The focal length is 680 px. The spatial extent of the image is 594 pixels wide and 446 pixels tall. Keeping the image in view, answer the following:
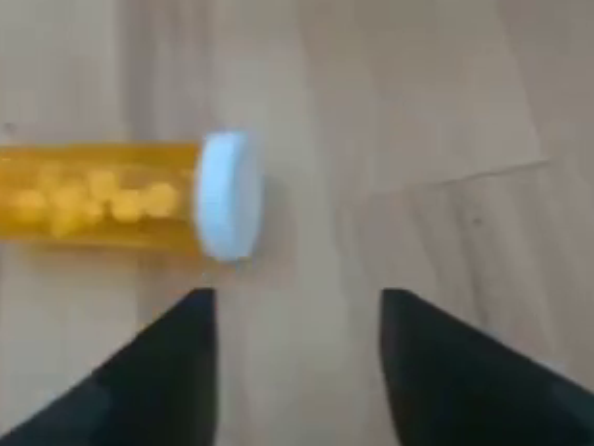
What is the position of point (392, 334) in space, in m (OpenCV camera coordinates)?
(0.014, 0.016, 0.100)

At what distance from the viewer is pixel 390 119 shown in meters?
0.16

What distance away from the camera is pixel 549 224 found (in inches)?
5.72

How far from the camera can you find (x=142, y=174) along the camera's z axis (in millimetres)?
142

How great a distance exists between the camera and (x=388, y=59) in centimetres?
16.3

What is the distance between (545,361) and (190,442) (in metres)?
0.08

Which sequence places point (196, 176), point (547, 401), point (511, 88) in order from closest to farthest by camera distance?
point (547, 401)
point (196, 176)
point (511, 88)

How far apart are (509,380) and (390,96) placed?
0.319 ft

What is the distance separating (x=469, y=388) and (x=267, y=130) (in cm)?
9.9

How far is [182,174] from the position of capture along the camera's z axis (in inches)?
5.45

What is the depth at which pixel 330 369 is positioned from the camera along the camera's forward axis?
0.14 m

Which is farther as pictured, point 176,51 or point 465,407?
point 176,51

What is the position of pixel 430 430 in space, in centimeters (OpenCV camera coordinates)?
(1.7, 2.6, 8.7)

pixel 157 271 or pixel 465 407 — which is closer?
pixel 465 407

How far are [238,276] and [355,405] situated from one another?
0.122ft

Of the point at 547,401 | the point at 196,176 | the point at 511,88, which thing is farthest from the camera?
the point at 511,88

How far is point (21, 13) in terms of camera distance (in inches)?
7.31

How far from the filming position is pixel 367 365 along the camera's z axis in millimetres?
141

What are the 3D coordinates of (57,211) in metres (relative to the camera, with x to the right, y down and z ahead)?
(-0.053, -0.003, 0.146)

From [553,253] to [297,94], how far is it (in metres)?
0.07

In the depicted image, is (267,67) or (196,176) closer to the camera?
(196,176)

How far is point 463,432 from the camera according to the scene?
0.255 feet

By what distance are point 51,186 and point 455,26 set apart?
0.335ft
